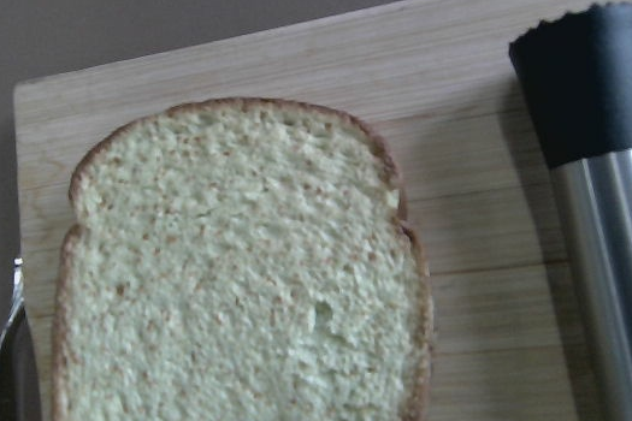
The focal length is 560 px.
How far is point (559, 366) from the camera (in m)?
0.150
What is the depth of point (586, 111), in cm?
13.2
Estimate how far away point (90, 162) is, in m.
0.171
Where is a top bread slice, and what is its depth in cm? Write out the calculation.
Pixel: (242, 325)
Endpoints: (58, 293), (427, 293)
Apparent span = 427 - 58 = 369 px
Real span ~ 10.8 cm
Distance = focal length * real span / apparent span = 560 * 10.8 / 369 = 16.4 cm
